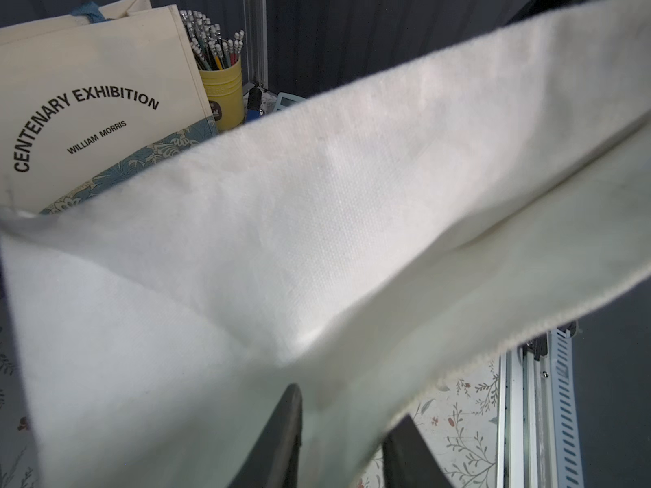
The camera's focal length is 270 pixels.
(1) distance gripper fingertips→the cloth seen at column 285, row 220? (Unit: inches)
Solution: 2.4 inches
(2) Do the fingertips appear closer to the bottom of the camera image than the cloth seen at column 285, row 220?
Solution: yes
